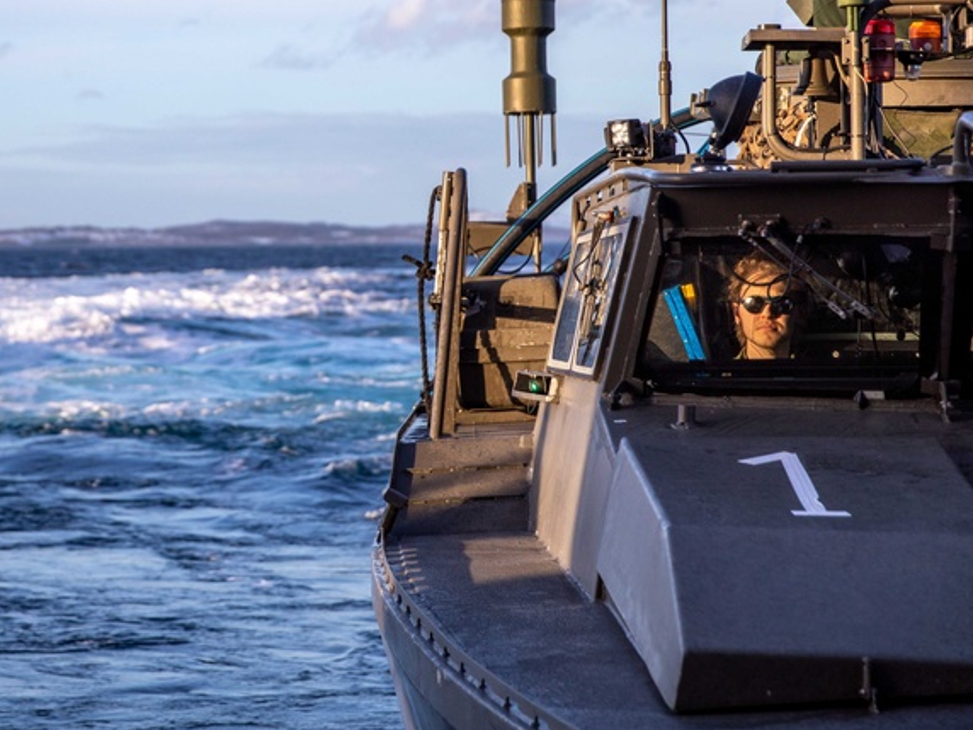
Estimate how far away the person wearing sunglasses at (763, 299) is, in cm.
563.7
